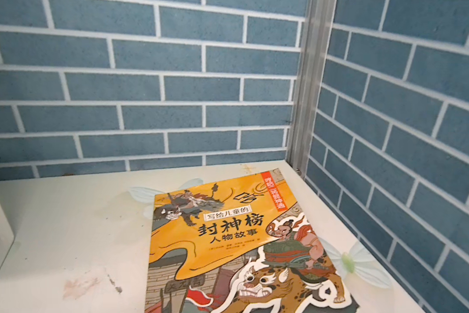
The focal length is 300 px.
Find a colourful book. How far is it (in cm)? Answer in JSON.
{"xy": [247, 292], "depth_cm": 26.9}
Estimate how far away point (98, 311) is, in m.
0.26
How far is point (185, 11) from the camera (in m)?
0.41
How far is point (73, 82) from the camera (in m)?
0.41
